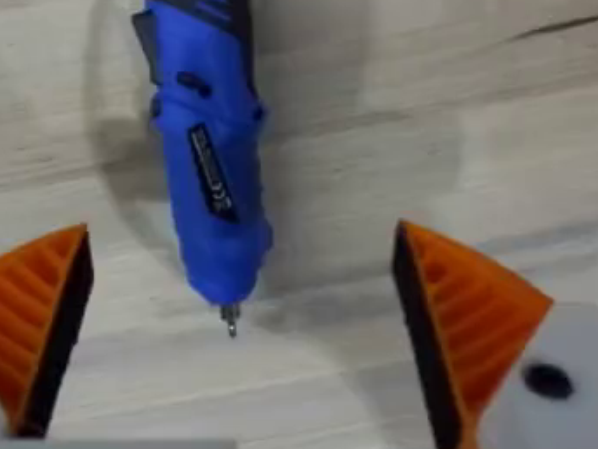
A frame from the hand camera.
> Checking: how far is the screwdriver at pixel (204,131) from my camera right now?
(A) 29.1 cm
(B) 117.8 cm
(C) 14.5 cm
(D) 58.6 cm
(A)
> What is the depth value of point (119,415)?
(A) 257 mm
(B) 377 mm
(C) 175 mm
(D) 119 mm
(B)
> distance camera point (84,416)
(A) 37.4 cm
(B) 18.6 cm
(A)
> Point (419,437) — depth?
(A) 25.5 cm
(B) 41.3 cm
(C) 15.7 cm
(B)
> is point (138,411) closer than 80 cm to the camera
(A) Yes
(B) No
(A)
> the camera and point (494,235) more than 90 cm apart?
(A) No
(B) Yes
(A)
